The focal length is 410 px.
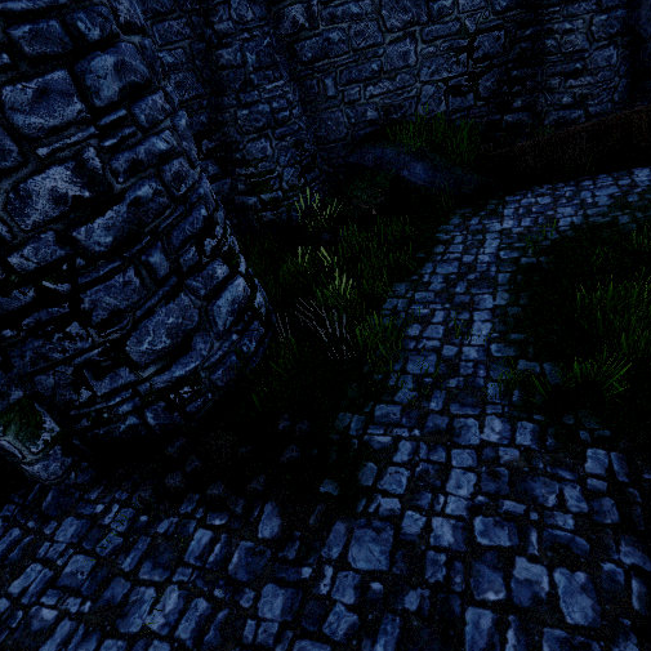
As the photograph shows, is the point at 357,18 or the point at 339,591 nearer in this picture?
the point at 339,591

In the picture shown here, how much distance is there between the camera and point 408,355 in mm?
6076

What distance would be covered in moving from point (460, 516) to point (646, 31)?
41.0 feet

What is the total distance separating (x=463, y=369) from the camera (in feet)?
18.4

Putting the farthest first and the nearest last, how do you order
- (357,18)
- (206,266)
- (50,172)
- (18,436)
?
(357,18) → (206,266) → (18,436) → (50,172)

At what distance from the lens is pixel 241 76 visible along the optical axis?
968cm

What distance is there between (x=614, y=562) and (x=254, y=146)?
10.1m

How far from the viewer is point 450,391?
17.5 feet

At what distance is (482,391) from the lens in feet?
17.1

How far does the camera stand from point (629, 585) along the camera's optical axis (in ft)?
10.6

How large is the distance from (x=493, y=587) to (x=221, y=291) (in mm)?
5076

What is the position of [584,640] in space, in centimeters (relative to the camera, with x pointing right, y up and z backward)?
(193, -234, -291)

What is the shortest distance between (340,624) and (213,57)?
1092 cm

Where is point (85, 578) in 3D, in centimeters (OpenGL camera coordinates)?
(-255, -269, -412)

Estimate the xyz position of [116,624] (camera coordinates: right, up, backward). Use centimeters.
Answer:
(-200, -286, -368)

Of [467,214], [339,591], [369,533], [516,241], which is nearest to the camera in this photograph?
[339,591]

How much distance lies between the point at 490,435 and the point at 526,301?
2820mm

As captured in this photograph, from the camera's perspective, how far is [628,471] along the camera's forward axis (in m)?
4.04

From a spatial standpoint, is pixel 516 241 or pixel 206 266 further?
pixel 516 241

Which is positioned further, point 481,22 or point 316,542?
point 481,22

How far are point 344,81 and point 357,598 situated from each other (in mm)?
11596

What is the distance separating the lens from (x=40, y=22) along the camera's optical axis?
13.3 feet

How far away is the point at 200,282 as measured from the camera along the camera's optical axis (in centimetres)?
602
